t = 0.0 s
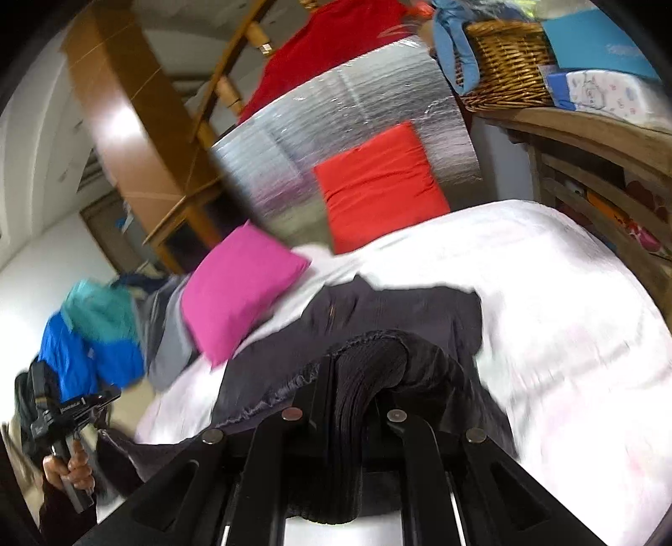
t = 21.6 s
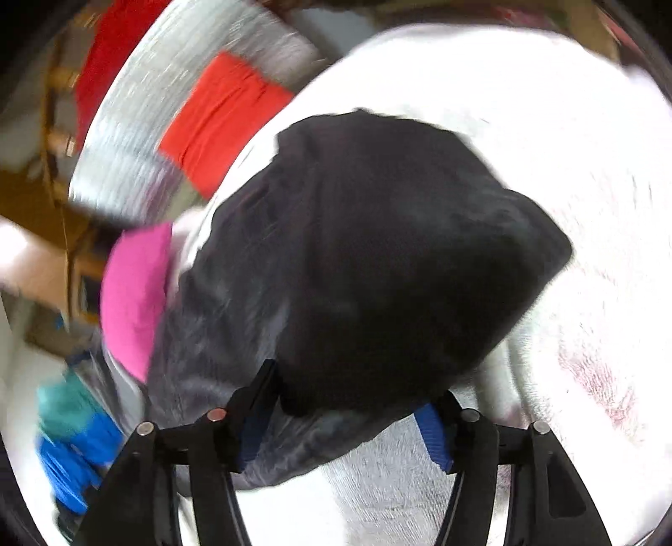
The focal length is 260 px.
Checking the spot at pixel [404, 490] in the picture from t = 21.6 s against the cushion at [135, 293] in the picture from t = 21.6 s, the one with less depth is the spot at pixel [404, 490] in the picture from t = 21.6 s.
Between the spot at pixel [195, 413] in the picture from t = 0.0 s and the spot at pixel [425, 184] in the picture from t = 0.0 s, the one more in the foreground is the spot at pixel [195, 413] in the picture from t = 0.0 s.
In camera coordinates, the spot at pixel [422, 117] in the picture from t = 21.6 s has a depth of 6.3 inches.
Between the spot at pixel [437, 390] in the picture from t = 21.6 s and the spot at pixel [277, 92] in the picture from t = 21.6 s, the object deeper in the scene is the spot at pixel [277, 92] in the picture from t = 21.6 s.
